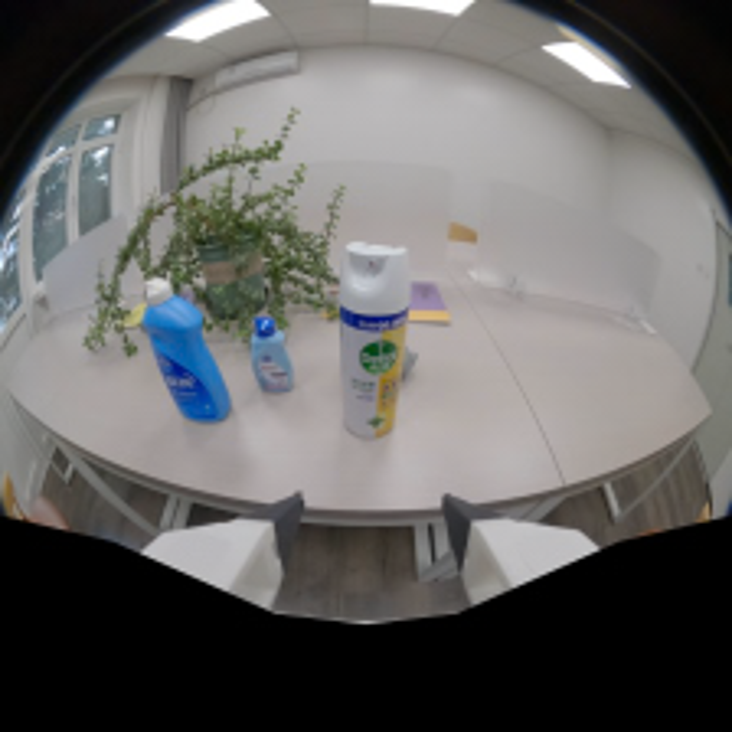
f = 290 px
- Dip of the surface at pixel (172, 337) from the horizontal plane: 85°
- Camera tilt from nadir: 51°
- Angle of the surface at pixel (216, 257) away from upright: 4°
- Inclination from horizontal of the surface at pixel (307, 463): 0°
